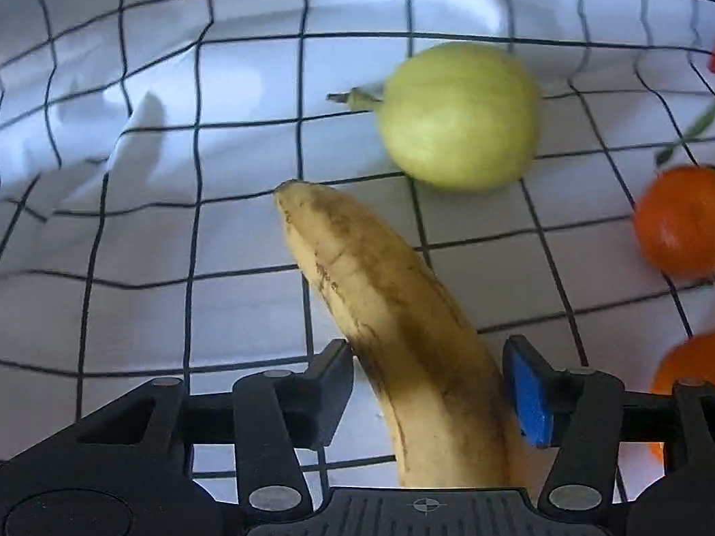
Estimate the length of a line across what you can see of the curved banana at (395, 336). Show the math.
Real span ≈ 2.9 cm
Edges: (358, 355), (458, 307)
Span in pixels = √((458 − 358)² + (355 − 307)²) = 111 px
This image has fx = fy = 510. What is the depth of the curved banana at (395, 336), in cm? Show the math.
Distance = focal length × real span / span in pixels = 510 × 2.9 / 111 = 13.3 cm
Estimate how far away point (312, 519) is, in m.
0.056
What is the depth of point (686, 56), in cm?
26.8
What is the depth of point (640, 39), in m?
0.254
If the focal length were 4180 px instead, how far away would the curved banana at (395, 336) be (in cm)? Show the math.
Distance = focal length × real span / span in pixels = 4180 × 2.9 / 111 = 109.2 cm
